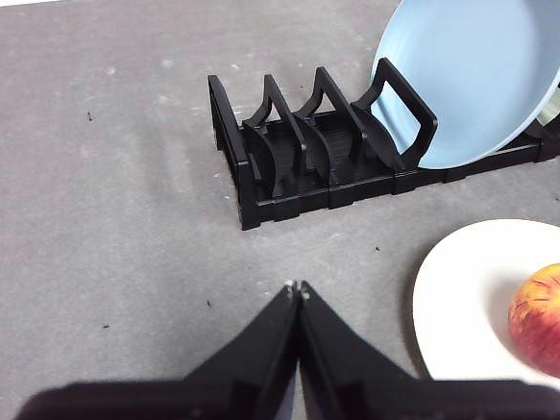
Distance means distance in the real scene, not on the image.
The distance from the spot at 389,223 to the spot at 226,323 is 16.9 centimetres.
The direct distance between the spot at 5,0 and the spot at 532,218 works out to 72.1 centimetres.
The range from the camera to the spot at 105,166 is 42.7 centimetres.
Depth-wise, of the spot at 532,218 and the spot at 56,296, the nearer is the spot at 56,296.
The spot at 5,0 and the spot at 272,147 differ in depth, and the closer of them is the spot at 272,147.
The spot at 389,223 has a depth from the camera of 39.0 centimetres.
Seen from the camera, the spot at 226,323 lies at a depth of 32.5 centimetres.
